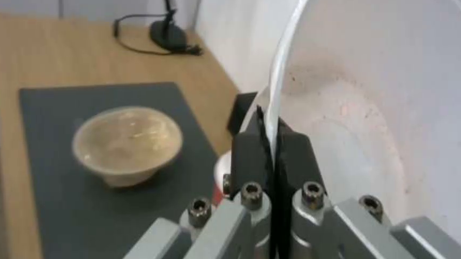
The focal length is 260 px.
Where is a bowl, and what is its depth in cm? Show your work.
Position in the image: (123, 144)
Edges: (90, 170), (164, 113)
Apparent size = √((164 - 90)² + (170 - 113)²) = 93 px
True size ≈ 19.8 cm
Distance = focal length × true size / apparent size = 260 × 19.8 / 93 = 55.4 cm
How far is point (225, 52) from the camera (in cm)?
103.4
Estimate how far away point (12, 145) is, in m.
0.530
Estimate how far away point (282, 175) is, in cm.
10.1
